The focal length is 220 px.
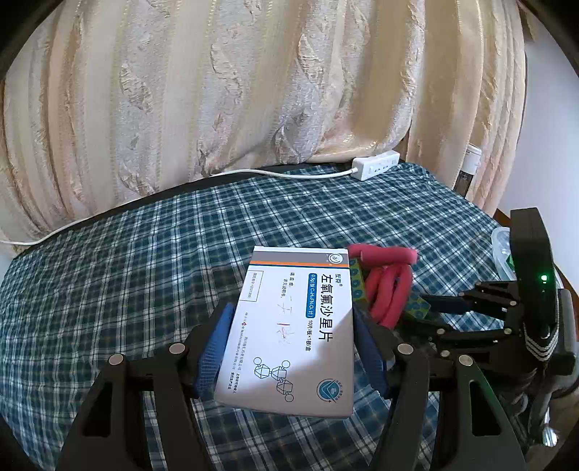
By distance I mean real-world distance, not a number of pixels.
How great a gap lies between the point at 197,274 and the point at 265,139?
0.29 m

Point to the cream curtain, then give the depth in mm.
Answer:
(253, 91), 334 mm

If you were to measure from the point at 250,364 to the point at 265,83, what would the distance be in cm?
41.0

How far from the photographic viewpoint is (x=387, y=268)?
21.9cm

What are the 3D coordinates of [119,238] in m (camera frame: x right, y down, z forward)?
(-0.282, -0.011, 0.288)

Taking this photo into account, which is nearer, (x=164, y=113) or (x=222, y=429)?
(x=222, y=429)

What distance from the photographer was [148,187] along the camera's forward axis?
0.39 meters

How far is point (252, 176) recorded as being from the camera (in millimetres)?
436

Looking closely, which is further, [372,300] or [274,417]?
[372,300]

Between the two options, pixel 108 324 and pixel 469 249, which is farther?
pixel 469 249

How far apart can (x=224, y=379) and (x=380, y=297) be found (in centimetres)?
16.1

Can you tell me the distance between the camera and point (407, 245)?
0.29m

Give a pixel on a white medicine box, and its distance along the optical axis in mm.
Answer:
(293, 337), 103 mm

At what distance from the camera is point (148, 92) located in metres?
0.26

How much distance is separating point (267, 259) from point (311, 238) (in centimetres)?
16.1

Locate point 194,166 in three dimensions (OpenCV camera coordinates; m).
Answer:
(-0.192, -0.159, 0.396)

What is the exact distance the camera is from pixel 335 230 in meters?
0.31

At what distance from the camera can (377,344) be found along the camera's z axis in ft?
0.26

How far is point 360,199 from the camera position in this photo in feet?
1.26
